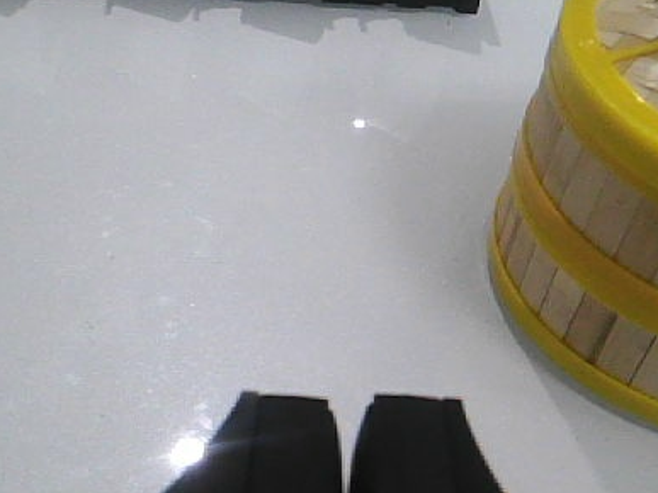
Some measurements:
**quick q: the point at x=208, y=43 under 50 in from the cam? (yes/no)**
yes

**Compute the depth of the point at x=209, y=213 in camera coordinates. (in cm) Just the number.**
46.6

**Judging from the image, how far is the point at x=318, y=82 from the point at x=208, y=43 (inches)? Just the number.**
3.4

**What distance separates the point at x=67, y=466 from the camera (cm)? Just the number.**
34.7

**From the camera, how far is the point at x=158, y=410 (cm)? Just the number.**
37.1

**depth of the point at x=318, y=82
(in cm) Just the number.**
57.0

